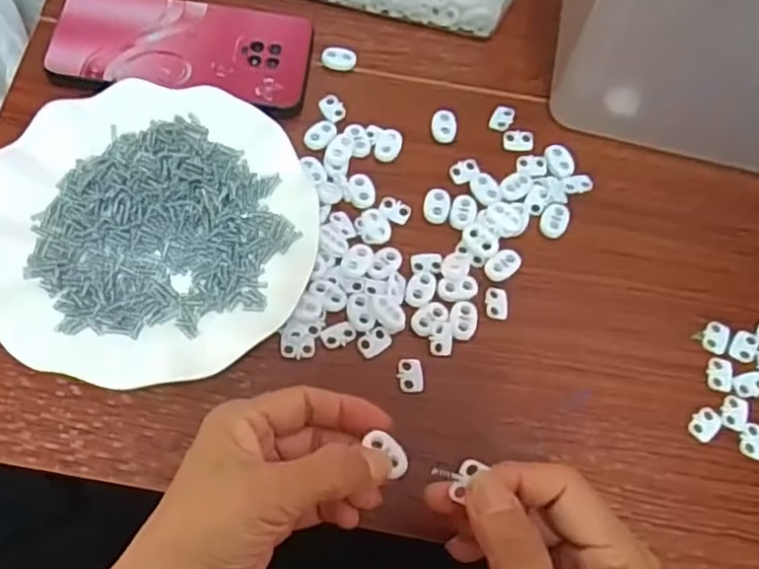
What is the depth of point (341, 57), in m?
0.435
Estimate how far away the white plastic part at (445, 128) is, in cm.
42.1
